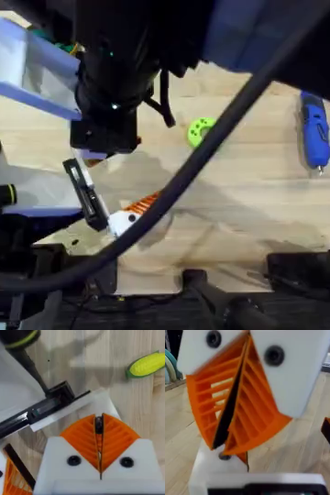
Seen from the camera, the surface at column 58, row 388 lies at a depth of twenty centimetres.
The surface at column 150, row 388 and the surface at column 77, row 435 sit about twenty-eight centimetres from each other.
Between the surface at column 148, row 430 and the surface at column 77, row 435, the nearer to the camera turns out to be the surface at column 77, row 435.
For the surface at column 147, row 468 versus the surface at column 142, row 379, closer to the camera is the surface at column 147, row 468.
Looking through the camera, the surface at column 150, row 388 is about thirty-nine centimetres away.
The distance of the surface at column 147, row 468 from the surface at column 142, row 379 is about thirty centimetres.
The camera is separated from the surface at column 61, row 457 by thirteen centimetres.
